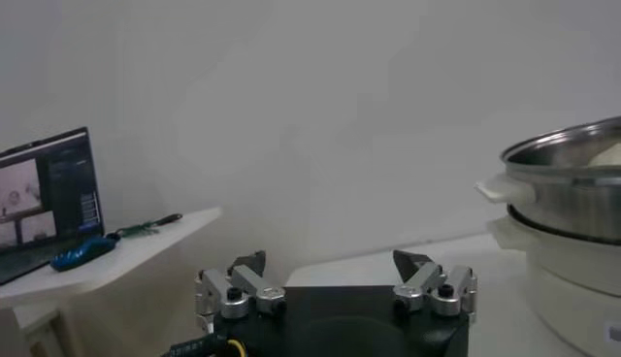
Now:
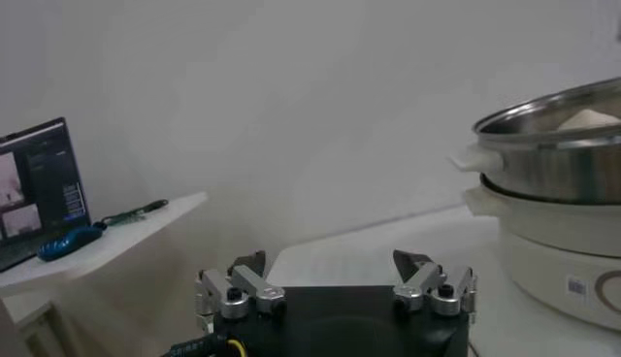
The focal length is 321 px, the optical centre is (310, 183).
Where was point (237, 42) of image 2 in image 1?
[259, 61]
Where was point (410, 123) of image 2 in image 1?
[430, 148]
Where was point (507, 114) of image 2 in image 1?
[538, 143]
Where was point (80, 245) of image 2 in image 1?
[93, 257]
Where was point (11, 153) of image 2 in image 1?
[33, 160]
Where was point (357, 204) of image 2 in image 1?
[372, 227]
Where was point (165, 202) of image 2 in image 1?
[179, 216]
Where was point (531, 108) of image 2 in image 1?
[562, 137]
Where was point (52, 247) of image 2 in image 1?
[66, 257]
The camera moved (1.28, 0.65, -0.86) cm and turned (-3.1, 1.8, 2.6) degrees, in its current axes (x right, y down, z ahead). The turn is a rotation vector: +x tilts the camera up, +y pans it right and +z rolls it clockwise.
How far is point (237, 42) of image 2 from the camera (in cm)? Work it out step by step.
In image 1: (259, 61)
Lens distortion: small
Without the rotation = (259, 61) rotated by (3.1, -1.8, -2.6) degrees = (241, 43)
Disparity in x = 241 − 237 = 4 px, too small to triangulate
Estimated depth ≈ 74.8 cm
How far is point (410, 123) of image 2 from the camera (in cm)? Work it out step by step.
In image 1: (430, 148)
Lens distortion: small
Without the rotation = (430, 148) rotated by (3.1, -1.8, -2.6) degrees = (417, 126)
Disparity in x = 417 − 410 = 7 px, too small to triangulate
Estimated depth ≈ 72.6 cm
